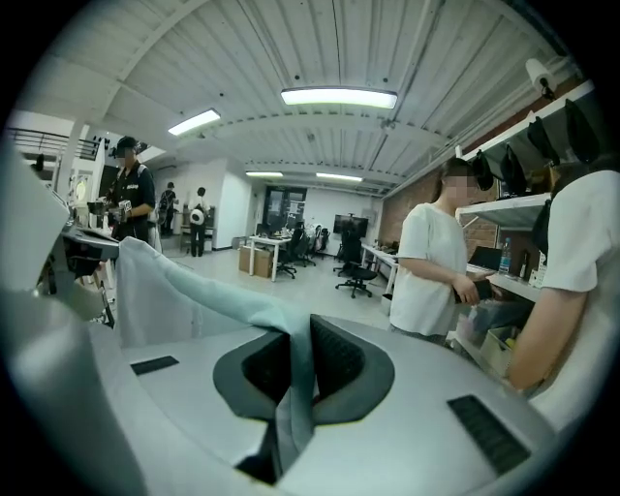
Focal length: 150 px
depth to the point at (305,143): 2805 millimeters
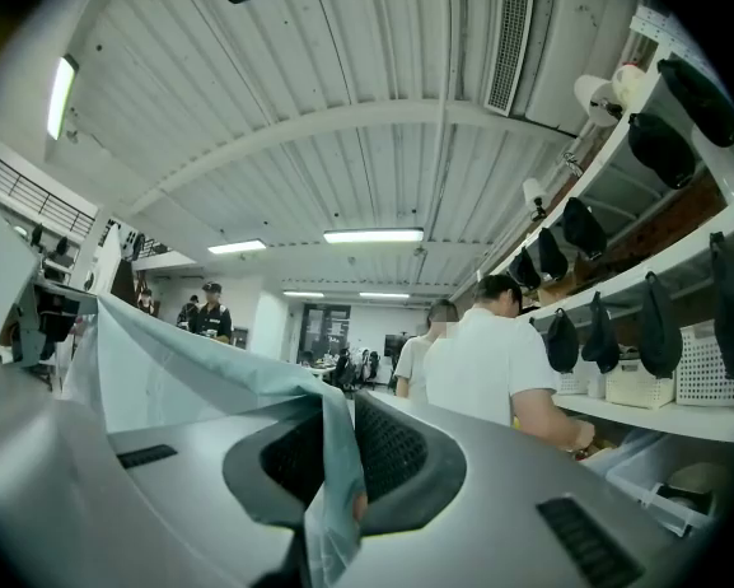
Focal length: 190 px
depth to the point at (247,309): 4307 millimeters
